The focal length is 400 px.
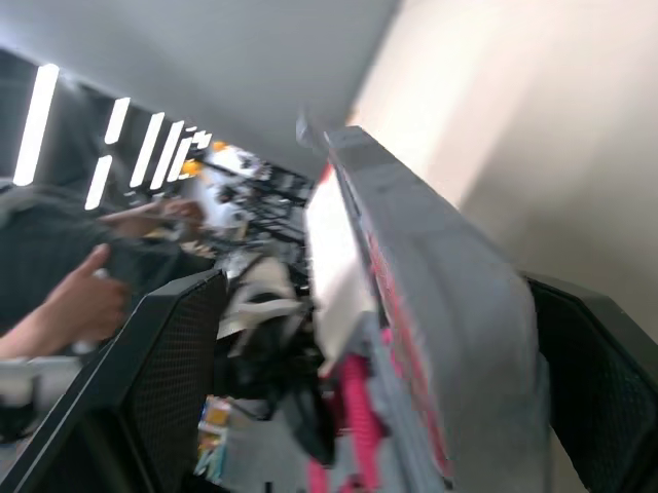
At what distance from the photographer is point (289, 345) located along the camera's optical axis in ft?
0.958

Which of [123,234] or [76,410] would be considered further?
[123,234]

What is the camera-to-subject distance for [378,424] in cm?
22.3

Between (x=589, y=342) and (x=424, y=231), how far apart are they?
1.31 inches

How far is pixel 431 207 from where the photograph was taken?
0.086m

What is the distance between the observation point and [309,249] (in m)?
0.833

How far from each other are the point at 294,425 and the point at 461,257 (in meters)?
0.240

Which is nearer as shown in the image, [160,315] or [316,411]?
[160,315]

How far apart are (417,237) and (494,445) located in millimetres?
37

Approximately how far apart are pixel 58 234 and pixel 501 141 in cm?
104.3

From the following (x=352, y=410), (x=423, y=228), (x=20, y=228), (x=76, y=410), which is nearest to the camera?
(x=76, y=410)

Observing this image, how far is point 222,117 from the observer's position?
0.860m

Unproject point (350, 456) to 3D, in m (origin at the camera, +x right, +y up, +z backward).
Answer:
(0.015, -0.129, -0.246)

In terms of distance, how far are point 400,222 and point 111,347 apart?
57mm

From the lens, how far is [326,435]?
26.6 centimetres

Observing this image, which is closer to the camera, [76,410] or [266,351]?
[76,410]

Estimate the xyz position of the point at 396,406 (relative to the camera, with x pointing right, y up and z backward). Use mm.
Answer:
(37, -83, -208)

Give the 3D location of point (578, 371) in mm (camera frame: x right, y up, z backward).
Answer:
(43, -21, -66)

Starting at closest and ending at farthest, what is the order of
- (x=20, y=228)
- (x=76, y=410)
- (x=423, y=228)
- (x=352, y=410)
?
(x=76, y=410)
(x=423, y=228)
(x=352, y=410)
(x=20, y=228)

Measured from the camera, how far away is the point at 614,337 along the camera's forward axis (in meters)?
0.060

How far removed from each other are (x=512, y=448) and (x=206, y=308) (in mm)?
65

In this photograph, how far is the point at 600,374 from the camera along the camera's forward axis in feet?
0.203

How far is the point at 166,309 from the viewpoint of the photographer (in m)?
0.070
